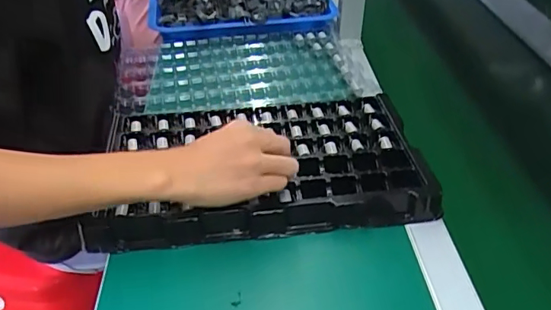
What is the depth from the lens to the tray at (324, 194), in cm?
58.3
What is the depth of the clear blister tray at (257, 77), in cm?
75.9
